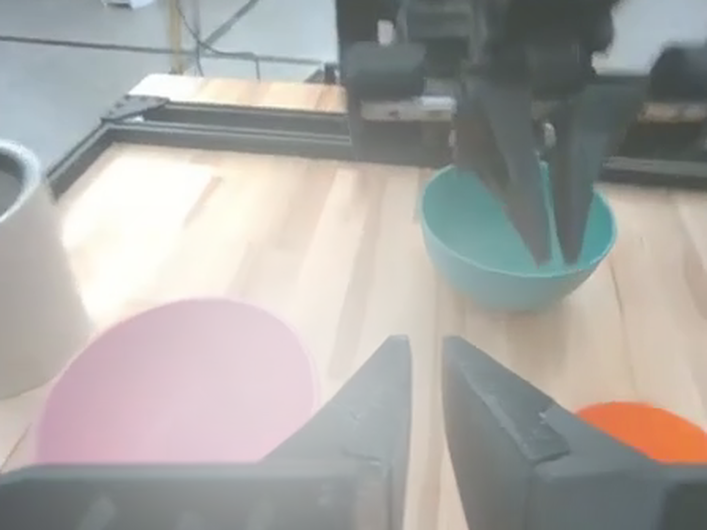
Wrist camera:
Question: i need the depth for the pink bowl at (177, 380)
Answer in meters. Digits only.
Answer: 0.33

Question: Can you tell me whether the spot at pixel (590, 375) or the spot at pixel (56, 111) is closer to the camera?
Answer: spot at pixel (590, 375)

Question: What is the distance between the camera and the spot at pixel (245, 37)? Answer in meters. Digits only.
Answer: 3.02

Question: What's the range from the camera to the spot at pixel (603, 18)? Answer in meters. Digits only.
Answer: 0.23

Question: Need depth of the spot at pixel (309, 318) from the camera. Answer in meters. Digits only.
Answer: 0.41

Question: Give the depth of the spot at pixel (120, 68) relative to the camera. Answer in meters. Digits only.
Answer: 2.82

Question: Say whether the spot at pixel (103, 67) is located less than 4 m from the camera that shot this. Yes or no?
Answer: yes

